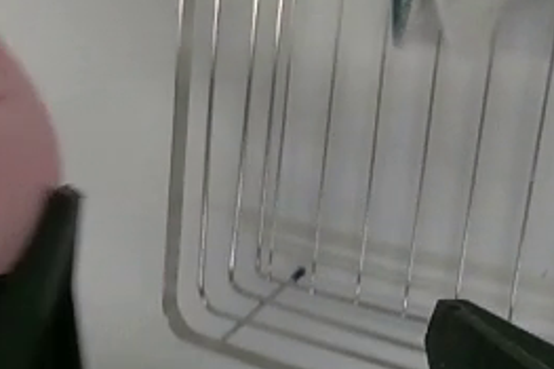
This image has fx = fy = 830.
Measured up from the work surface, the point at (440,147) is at 0 mm.
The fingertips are 367 mm off the work surface.
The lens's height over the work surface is 485 mm.
